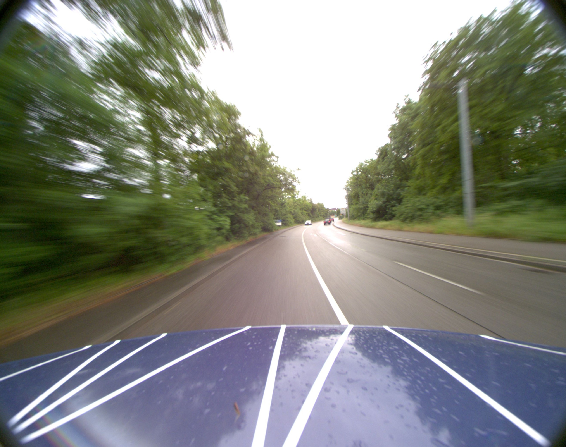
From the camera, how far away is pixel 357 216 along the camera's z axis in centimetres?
4345

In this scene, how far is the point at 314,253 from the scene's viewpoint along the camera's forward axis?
1122cm

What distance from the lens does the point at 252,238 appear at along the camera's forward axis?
1812cm

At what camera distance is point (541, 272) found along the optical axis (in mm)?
5297

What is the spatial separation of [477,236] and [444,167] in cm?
1173

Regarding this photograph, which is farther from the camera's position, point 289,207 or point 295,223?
point 295,223

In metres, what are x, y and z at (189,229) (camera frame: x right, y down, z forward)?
(-2.97, 0.10, 6.23)

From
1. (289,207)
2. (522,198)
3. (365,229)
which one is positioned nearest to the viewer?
(522,198)

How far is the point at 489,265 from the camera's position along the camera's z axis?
6646mm

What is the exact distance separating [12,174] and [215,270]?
4.91m

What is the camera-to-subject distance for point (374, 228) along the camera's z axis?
25.6 m

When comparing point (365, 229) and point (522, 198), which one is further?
point (365, 229)

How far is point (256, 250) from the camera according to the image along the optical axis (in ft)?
40.4

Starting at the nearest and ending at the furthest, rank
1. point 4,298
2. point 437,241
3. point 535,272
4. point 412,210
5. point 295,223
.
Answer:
point 4,298 → point 535,272 → point 437,241 → point 412,210 → point 295,223

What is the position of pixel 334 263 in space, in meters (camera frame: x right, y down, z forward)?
(2.08, 1.57, 8.27)

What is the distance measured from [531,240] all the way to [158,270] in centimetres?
1415

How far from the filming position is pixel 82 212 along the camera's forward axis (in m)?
3.63

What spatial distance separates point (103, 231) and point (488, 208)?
2071 cm

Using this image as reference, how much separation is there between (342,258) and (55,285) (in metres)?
9.19

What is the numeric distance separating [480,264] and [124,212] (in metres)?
10.6

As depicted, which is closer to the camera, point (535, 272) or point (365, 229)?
point (535, 272)

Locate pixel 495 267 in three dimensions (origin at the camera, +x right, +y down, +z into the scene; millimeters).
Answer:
(6698, 1323, 6299)

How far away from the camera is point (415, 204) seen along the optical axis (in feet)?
61.4
